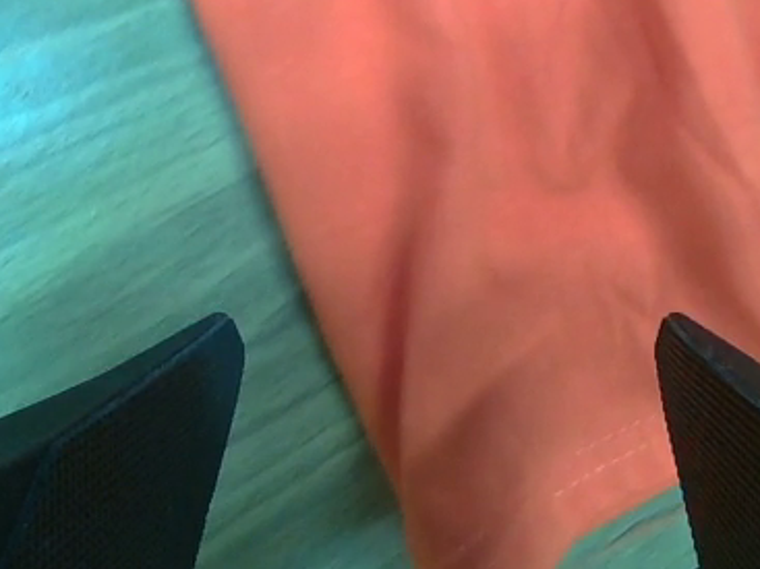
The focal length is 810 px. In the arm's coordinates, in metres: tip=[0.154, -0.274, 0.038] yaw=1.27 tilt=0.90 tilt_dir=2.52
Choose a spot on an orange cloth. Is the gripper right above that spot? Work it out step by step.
Orange cloth: pixel (611, 25)
Going straight down, the gripper lands at: (412, 319)
Gap right in the image ≈ 0.046 m
Gap up in the image ≈ 0.062 m
Image right, in the arm's axes = (cos(yaw), sin(yaw)) = (cos(1.27), sin(1.27)) = (0.296, 0.955)
Image up, in the arm's axes = (-sin(yaw), cos(yaw)) = (-0.955, 0.296)
Move = gap right * image right + gap up * image up = 0.046 * (0.296, 0.955) + 0.062 * (-0.955, 0.296) = (-0.046, 0.062) m
Goal = tip + move = (0.154, -0.274) + (-0.046, 0.062) = (0.108, -0.212) m
Distance to move = sqrt((-0.046)^2 + 0.062^2) = 0.077 m
Lined up (within 0.02 m)? 0.077 >= 0.02, so no
